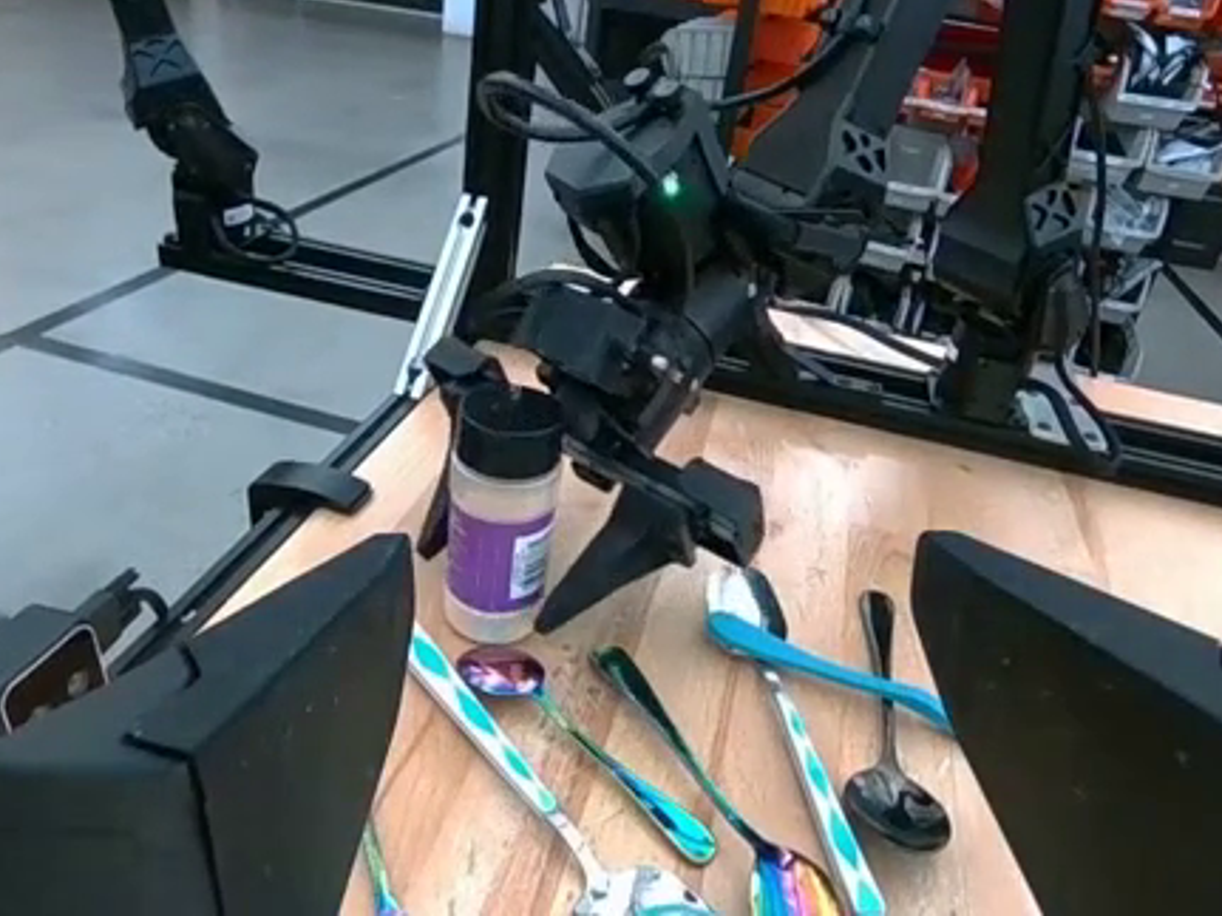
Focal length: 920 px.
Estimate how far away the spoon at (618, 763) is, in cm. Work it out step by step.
Physical span ≈ 12.6 cm
Endpoints: (475, 650), (713, 838)
Span in pixels = √((713 - 475)² + (838 - 650)²) = 303 px
Depth = focal length · physical span / span in pixels = 920 · 12.6 / 303 = 38.3 cm
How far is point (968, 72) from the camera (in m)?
2.039
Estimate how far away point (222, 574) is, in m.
0.442
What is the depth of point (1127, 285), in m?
2.030
